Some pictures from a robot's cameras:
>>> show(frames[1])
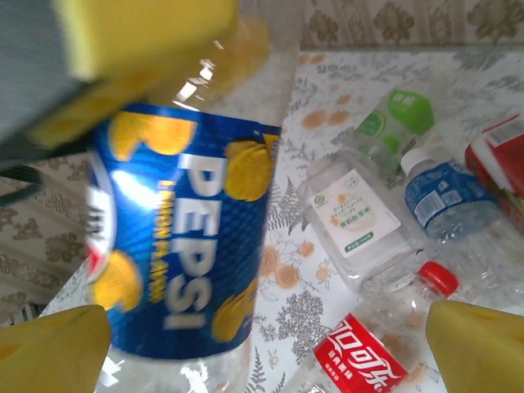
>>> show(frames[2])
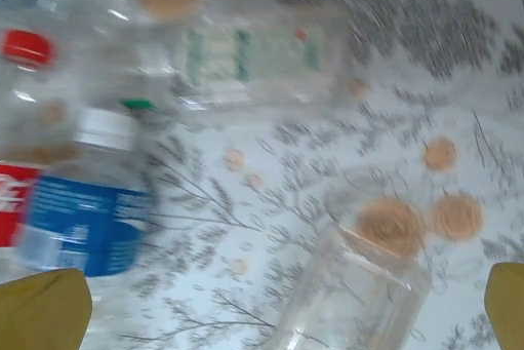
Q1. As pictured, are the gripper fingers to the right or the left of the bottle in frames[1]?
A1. Left.

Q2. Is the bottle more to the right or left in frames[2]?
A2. Left.

